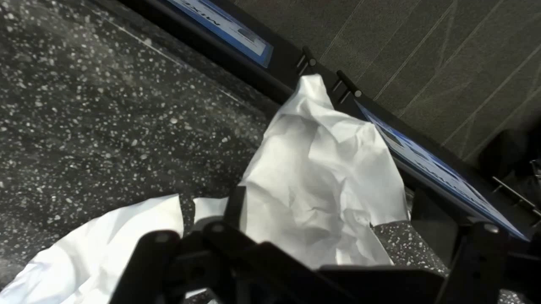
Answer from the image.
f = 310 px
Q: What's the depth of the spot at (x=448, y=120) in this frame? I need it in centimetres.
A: 104.7
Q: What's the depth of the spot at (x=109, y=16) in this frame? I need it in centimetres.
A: 15.9
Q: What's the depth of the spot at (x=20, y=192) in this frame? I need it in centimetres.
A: 20.5
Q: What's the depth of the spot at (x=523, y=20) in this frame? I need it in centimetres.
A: 91.4
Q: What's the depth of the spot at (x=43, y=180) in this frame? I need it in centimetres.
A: 20.0
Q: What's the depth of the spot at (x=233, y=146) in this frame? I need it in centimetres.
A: 18.5
